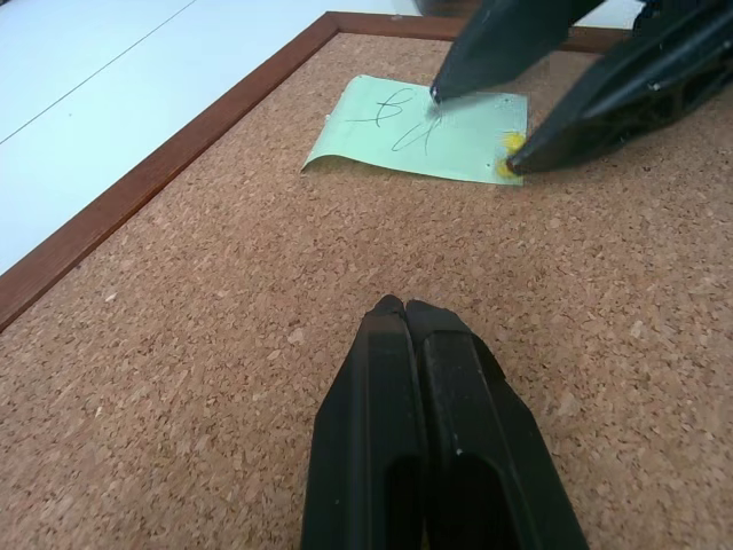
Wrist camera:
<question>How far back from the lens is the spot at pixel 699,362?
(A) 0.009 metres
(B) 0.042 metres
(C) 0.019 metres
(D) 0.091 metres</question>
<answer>D</answer>
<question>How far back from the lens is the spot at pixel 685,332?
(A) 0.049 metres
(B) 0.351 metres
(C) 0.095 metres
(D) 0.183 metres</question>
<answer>C</answer>
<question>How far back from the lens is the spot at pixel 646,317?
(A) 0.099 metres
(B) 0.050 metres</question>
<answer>A</answer>
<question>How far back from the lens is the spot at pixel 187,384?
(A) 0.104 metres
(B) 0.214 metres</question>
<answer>A</answer>
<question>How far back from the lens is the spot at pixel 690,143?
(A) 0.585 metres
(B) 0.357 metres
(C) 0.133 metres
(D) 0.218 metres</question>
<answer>C</answer>
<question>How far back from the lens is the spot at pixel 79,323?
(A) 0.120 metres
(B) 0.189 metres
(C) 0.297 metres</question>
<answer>A</answer>
